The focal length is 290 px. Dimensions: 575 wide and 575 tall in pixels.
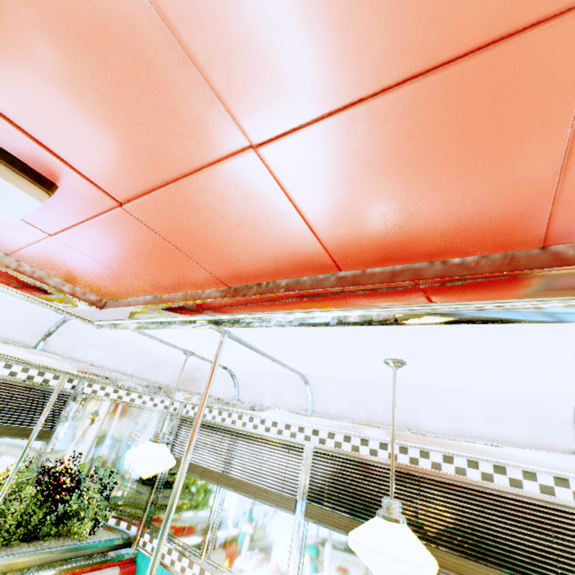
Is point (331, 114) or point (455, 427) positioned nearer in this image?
point (331, 114)

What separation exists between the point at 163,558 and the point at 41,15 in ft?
14.2

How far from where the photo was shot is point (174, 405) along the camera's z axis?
4035 mm

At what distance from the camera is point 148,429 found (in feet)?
13.1

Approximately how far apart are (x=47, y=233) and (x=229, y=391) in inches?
104

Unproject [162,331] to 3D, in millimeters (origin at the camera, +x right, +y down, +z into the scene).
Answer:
(-1047, 372, 2402)

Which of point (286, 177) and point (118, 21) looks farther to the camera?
point (286, 177)

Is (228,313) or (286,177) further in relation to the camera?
(228,313)

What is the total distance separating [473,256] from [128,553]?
442 centimetres

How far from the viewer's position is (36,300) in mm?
1914

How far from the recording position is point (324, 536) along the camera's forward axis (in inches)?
97.3

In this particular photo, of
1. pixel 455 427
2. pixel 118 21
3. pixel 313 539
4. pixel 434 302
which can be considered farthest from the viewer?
pixel 313 539

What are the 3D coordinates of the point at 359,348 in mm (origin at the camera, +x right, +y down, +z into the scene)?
(445, 373, 1769)

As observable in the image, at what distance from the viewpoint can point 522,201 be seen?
0.77m

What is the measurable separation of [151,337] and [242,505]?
198 cm

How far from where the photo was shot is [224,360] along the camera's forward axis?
3014 mm

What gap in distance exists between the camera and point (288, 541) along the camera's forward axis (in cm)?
259

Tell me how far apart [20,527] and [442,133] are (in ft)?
14.9

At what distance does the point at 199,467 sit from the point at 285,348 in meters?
2.29

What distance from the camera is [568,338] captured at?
45.1 inches

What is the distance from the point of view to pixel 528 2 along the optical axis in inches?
17.6

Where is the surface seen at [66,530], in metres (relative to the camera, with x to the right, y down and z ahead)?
(-2.35, 2.58, 3.05)

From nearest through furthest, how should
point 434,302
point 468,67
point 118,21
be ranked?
1. point 468,67
2. point 118,21
3. point 434,302
